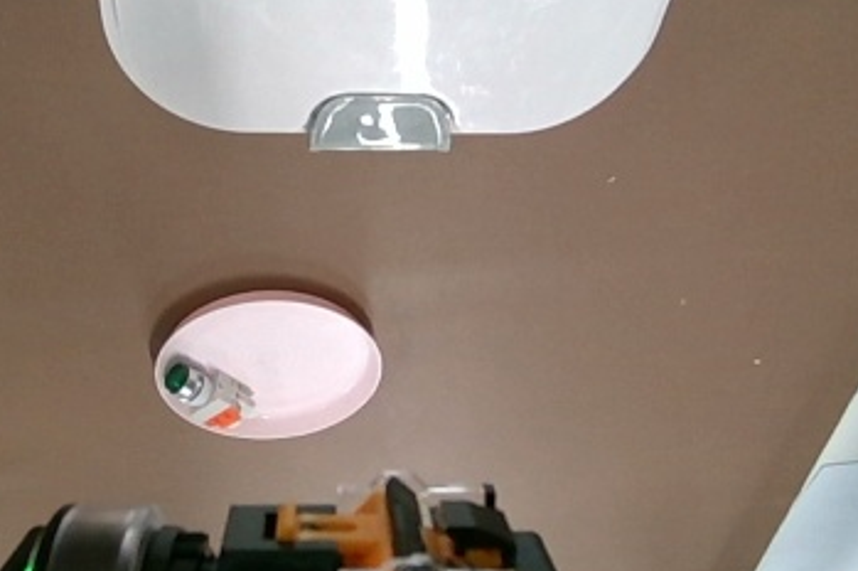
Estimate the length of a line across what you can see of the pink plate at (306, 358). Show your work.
Real size ≈ 18.2 cm
Edges: (156, 365), (379, 365)
Size in the image = 379 − 156 = 223 px
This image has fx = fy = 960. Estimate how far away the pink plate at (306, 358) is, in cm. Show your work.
Depth = focal length × real size ÷ size in the image = 960 × 18.2 ÷ 223 = 78.3 cm
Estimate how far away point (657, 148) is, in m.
0.664
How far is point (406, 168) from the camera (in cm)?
65.7
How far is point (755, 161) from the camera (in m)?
0.680
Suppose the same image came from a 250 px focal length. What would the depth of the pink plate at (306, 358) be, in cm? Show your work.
Depth = focal length × real size ÷ size in the image = 250 × 18.2 ÷ 223 = 20.4 cm
